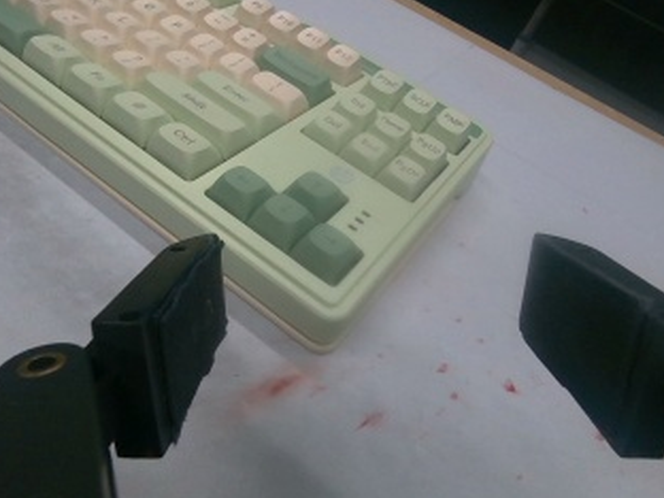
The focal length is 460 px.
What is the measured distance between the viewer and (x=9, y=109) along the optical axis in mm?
189

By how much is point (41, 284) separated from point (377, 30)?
0.320 m

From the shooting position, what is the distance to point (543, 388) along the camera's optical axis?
178 millimetres

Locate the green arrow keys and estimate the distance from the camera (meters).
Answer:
[286,213], 0.158 meters

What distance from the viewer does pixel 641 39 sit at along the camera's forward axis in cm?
133.0

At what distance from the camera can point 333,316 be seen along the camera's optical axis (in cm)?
14.8

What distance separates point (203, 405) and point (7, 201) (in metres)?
0.104

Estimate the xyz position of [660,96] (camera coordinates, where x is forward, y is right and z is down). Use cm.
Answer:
(136.9, 98.8, -45.8)

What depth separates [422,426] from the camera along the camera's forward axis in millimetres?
152

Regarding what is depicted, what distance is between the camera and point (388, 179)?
0.190m

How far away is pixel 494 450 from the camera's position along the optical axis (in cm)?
15.4

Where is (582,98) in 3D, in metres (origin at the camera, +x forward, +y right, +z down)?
(0.441, 0.241, -0.145)

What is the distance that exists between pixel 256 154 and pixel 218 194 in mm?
30

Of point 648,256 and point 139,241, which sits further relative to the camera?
point 648,256

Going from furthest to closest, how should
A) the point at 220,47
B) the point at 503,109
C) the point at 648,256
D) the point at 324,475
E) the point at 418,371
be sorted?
the point at 503,109
the point at 648,256
the point at 220,47
the point at 418,371
the point at 324,475

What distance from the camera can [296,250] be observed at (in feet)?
0.509

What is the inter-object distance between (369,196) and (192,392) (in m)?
0.119

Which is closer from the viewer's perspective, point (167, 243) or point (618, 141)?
point (167, 243)
